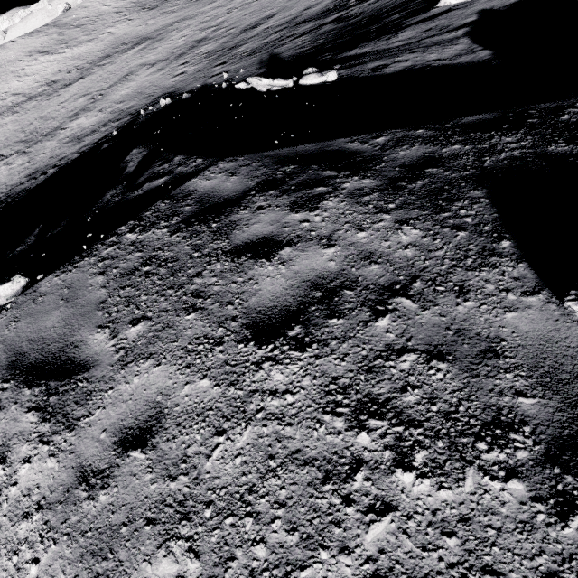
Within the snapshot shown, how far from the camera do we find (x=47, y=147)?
26.6 m

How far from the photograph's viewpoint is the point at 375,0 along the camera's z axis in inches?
706

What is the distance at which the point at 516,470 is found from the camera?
5.26ft

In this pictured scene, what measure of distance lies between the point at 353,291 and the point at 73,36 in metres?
75.2

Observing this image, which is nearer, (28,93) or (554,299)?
(554,299)

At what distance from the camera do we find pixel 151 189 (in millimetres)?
5340

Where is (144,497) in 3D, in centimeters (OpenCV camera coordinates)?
(-99, 142, 197)

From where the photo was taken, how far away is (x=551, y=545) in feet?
4.64

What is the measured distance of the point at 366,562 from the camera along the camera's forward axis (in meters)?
1.54

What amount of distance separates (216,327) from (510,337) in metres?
2.31

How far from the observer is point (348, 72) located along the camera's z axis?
9.45 m

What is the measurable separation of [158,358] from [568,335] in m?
3.14

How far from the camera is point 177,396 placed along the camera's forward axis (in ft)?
7.68

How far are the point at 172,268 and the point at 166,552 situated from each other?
248 cm

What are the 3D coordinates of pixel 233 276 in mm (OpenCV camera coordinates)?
(-579, -127, 3014)

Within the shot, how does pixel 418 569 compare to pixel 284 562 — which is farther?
pixel 284 562

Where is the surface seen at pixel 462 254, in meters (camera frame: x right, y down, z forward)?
(1.53, -0.31, 2.54)

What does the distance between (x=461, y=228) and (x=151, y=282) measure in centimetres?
327

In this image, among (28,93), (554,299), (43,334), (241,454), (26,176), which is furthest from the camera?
(28,93)

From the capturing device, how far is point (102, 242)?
402cm

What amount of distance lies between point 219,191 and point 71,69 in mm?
56444

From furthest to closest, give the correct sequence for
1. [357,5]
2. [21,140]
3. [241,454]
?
[21,140] → [357,5] → [241,454]

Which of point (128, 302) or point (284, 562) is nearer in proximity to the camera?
point (284, 562)
